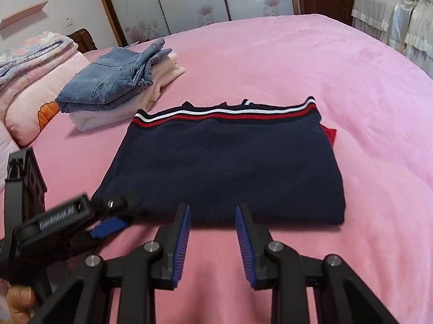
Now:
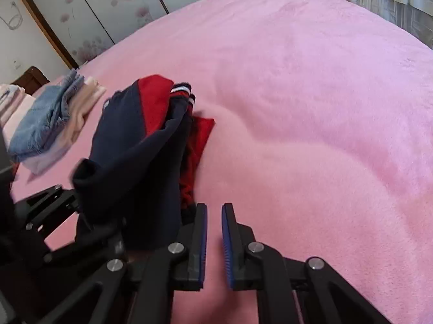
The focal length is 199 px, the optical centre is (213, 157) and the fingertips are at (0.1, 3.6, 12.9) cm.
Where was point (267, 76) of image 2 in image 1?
[369, 111]
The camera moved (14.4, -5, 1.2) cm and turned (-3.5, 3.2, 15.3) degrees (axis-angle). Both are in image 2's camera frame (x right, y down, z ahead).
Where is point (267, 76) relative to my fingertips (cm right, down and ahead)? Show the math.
Match in image 1: (369, 111)
Lens distortion: too large to triangulate
Depth by eye: about 25.0 cm
Right of the camera: about 7.5 cm
Down from the camera: about -11.1 cm
From the fingertips = (right, down, depth) - fingertips = (7.5, -11.1, 25.0) - (0.1, 3.6, 12.9) = (7.4, -14.7, 12.1) cm
Between the fingers? no
